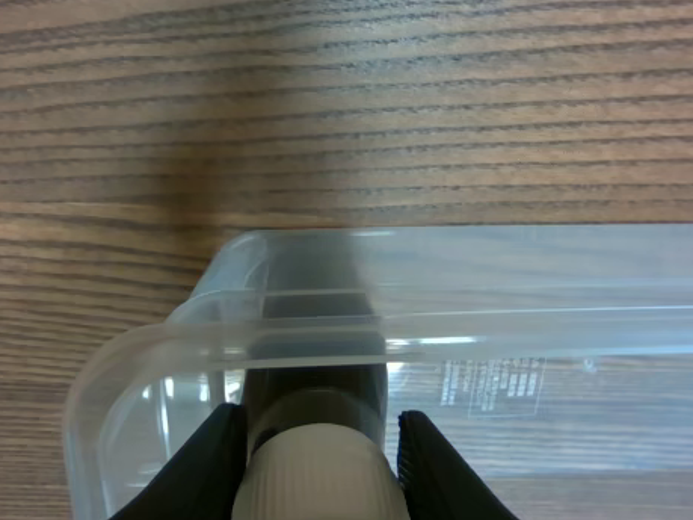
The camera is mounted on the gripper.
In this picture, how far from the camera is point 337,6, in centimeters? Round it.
It's about 15 cm away.

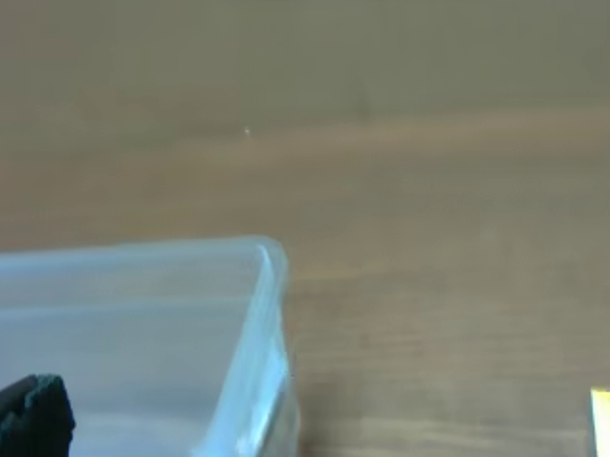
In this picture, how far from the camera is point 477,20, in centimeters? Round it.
It's about 55 cm away.

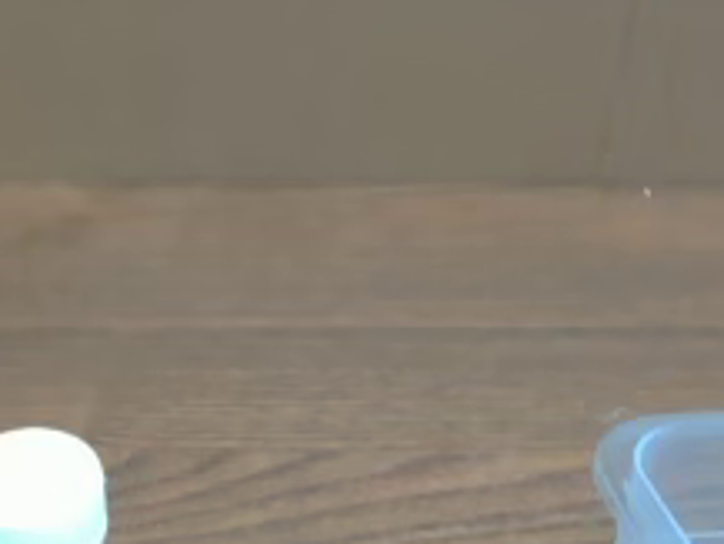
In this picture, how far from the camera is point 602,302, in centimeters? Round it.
It's about 52 cm away.

